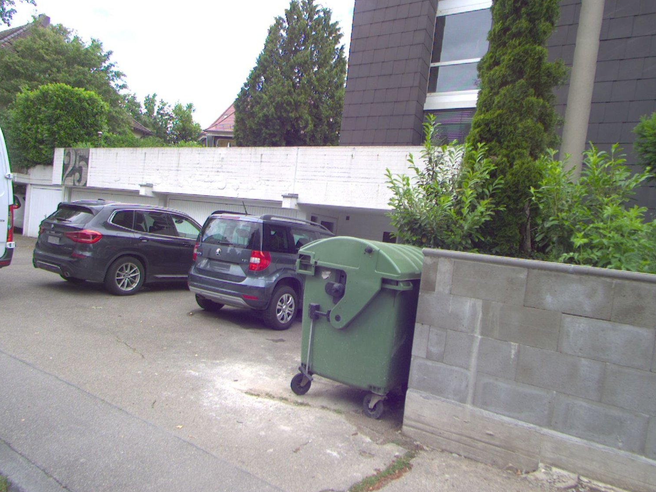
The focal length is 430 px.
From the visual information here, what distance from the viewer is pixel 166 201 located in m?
13.6

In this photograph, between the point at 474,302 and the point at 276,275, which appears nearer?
the point at 474,302

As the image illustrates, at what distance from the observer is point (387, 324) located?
3422 millimetres

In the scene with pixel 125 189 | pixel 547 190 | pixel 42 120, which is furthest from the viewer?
pixel 42 120

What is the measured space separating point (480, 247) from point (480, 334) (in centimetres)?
245

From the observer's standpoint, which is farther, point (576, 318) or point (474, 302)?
point (474, 302)

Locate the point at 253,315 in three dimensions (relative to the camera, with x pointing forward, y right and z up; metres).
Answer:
(7.51, -1.31, -1.17)

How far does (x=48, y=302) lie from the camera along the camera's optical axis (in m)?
6.45

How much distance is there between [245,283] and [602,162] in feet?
14.5

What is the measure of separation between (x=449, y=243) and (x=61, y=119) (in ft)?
53.8

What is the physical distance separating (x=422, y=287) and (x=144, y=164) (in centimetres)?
1222

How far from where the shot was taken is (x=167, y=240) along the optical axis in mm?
8404

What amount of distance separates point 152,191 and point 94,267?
635cm

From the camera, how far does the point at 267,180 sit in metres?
10.9

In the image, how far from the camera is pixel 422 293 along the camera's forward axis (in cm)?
332

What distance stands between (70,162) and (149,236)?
977 cm

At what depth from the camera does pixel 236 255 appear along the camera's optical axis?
20.5 ft

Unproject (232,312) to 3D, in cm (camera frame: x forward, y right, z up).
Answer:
(751, -169, -113)

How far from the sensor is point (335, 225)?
40.6 feet

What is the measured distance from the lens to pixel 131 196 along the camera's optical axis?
14510mm

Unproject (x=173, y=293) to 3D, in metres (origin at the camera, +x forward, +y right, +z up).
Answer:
(8.64, -3.15, -0.93)

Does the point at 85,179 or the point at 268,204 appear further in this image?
the point at 85,179

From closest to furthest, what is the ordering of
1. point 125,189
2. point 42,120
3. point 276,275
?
point 276,275
point 125,189
point 42,120
